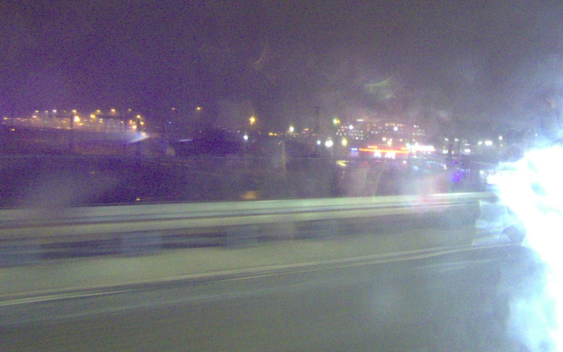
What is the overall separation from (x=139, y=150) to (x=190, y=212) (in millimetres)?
3020

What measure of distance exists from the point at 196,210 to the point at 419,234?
3596 millimetres

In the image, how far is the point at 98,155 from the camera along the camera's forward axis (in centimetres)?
844

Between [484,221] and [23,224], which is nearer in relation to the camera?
[23,224]

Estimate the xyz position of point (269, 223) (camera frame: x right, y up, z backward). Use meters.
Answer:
(-0.19, -0.75, -8.01)

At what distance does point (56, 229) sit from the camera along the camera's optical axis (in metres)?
5.55

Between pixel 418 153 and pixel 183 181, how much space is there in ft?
18.7

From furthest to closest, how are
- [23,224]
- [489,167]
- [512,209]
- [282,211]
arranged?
[489,167], [512,209], [282,211], [23,224]

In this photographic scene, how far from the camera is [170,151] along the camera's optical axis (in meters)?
8.88

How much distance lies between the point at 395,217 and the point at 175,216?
4.20 metres

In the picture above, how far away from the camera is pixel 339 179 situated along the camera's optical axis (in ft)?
34.6

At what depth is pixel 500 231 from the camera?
26.5 feet

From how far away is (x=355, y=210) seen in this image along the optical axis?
7158 mm

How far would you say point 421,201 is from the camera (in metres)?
7.72

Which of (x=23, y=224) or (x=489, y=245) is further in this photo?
(x=489, y=245)

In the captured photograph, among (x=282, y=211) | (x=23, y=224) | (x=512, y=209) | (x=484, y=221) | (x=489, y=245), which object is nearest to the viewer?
(x=23, y=224)

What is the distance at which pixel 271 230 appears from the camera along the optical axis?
7.45 m

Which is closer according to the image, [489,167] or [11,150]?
[11,150]

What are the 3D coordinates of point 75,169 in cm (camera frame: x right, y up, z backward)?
(-342, 12, -835)

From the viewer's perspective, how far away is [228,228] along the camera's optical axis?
6.83 meters

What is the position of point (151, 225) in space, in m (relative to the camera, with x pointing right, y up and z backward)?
(-1.55, -0.56, -5.95)

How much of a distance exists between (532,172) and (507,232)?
22.3 ft

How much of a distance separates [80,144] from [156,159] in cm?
125
